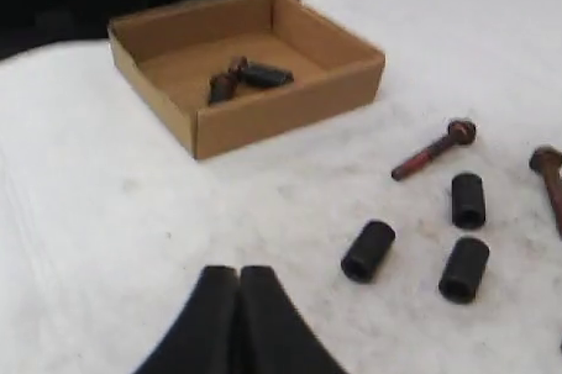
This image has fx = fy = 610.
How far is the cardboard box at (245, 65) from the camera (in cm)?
44.9
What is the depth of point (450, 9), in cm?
55.2
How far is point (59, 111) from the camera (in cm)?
41.5
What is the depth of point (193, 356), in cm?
8.3
